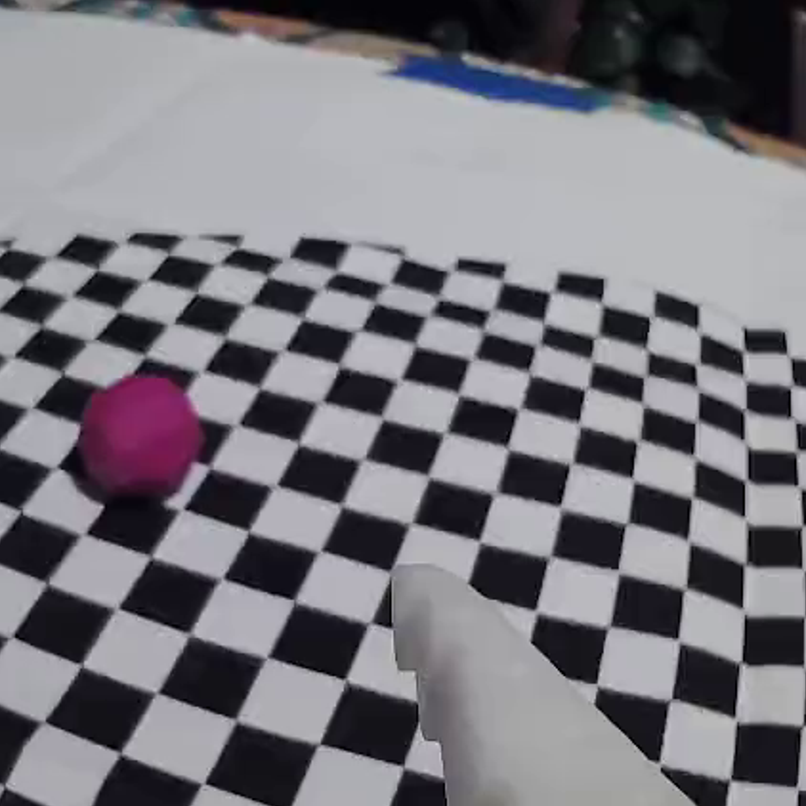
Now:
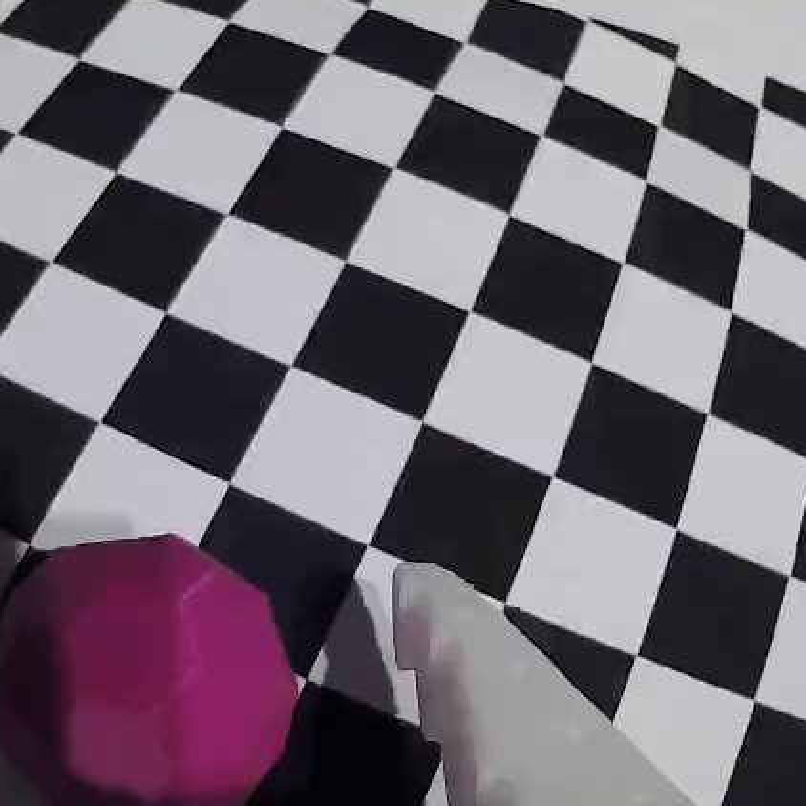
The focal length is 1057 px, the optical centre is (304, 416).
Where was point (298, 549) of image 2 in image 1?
[203, 429]
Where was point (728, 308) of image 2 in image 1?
[412, 348]
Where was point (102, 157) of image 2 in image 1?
[111, 307]
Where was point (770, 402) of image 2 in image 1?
[432, 379]
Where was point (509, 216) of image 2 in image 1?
[300, 322]
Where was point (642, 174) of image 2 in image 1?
[371, 304]
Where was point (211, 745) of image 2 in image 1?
[165, 425]
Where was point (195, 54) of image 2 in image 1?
[153, 269]
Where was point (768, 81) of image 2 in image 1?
[456, 261]
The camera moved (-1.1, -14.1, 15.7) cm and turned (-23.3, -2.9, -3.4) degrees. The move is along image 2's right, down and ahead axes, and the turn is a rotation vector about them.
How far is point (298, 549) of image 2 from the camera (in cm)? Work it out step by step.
In image 1: (203, 429)
Lens distortion: small
Without the rotation = (203, 429) rotated by (23.3, 2.9, 3.4) degrees = (264, -28)
Shift in y = -28 − 549 = -577 px
Pixels from centre = -28 − 416 = -444 px
Depth = (focal length × move down − pixels from centre × move ahead) / shift = (1057 × (-14.1) − (-444) × 15.7) / (-577) = (-14903.7 − (-6970.8)) / (-577) = -7932.9 / (-577) = 13.7 cm
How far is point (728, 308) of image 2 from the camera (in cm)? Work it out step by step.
In image 1: (412, 348)
Lens distortion: too large to triangulate
Estimated depth ≈ 16.0 cm
